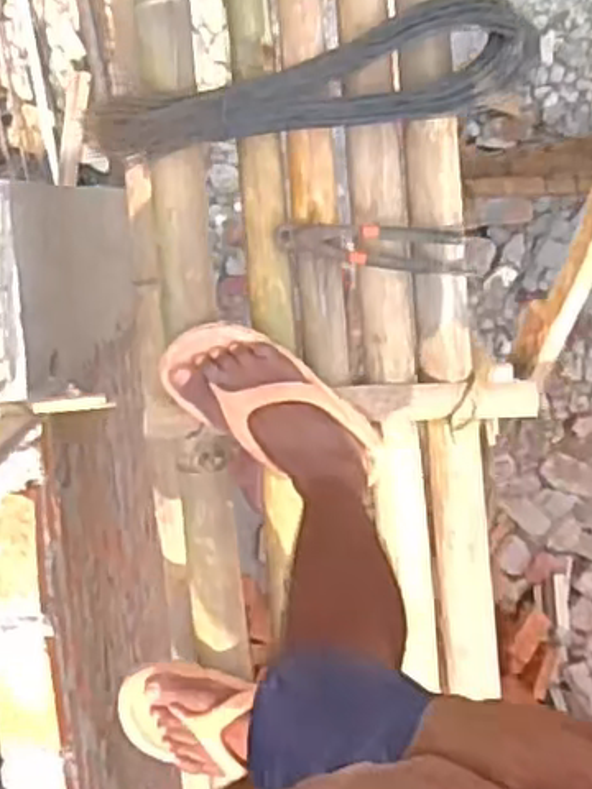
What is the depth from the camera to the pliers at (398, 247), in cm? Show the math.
Edge pixels: (282, 243), (492, 255)
Real size parallel to the image plane ≈ 22.2 cm
Size in pixels = sqrt((492 - 282)^2 + (255 - 243)^2) = 210 px
Focal length ≈ 970 px
Distance from the camera = focal length * real size / size in pixels = 970 * 22.2 / 210 = 102.5 cm
